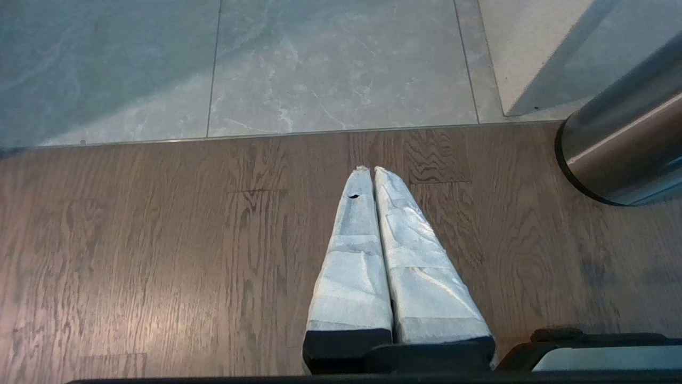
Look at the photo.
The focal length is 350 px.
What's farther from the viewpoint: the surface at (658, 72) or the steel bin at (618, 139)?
steel bin at (618, 139)
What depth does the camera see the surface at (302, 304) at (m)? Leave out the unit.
0.67
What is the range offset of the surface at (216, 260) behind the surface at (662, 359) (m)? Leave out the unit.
0.31
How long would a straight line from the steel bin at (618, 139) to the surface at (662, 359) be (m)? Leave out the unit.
0.38
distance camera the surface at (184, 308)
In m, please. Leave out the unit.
0.67
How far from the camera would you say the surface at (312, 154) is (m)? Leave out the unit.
0.77
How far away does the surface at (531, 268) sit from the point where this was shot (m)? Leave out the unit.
0.68
